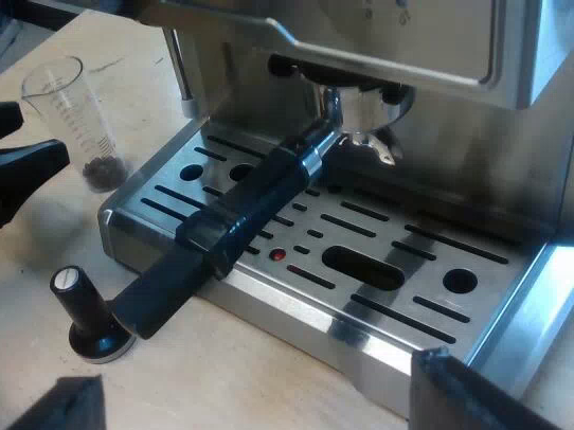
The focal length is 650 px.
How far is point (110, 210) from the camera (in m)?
0.498
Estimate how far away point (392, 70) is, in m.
0.234
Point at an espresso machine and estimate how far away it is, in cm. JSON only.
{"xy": [365, 184], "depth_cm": 45.9}
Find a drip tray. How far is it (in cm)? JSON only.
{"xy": [354, 275], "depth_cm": 41.9}
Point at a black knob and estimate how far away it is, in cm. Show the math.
Position in the image: (97, 338)
Edge pixels: (52, 277), (116, 358)
Span in pixels = √((116 − 52)² + (358 − 277)²) = 103 px
Physical span ≈ 7.6 cm
Depth = focal length × physical span ÷ span in pixels = 650 × 7.6 ÷ 103 = 48.0 cm
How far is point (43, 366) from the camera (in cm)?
48.7
